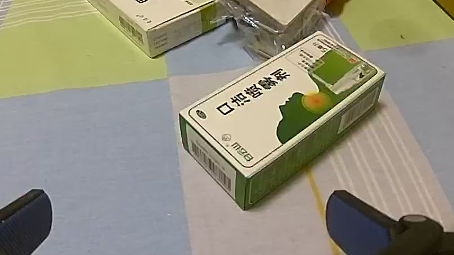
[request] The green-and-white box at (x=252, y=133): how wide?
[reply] ~61 mm
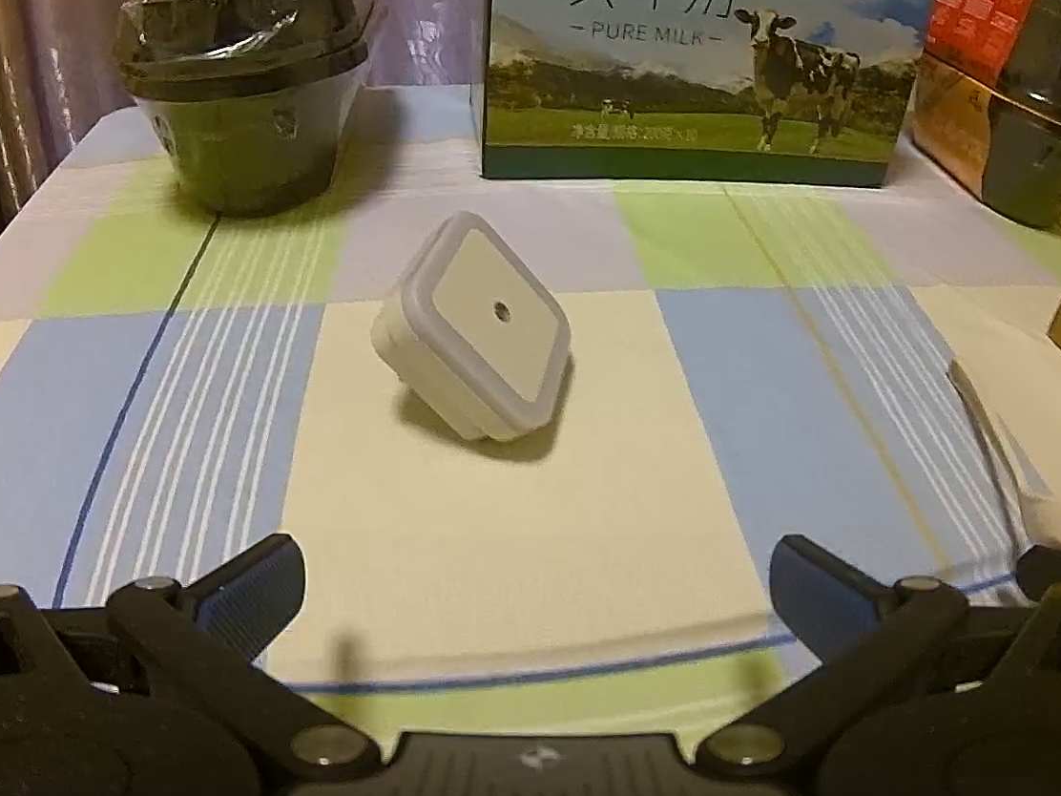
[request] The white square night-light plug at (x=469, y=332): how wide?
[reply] ~66 mm
